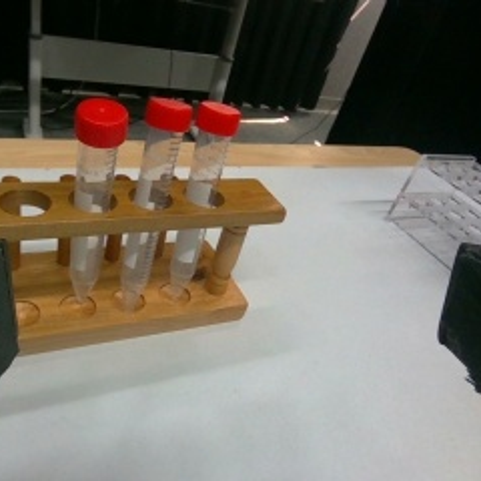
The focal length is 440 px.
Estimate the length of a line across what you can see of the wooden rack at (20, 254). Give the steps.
Real size ~ 9.0 cm
Opposite edges: (16, 179), (26, 353)
Size in pixels = sqrt((26 - 16)**2 + (353 - 179)**2) = 174 px
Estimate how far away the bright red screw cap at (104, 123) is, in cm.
16.9
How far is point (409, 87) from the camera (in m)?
1.379
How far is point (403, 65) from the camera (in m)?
1.359
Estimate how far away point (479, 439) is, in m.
0.250
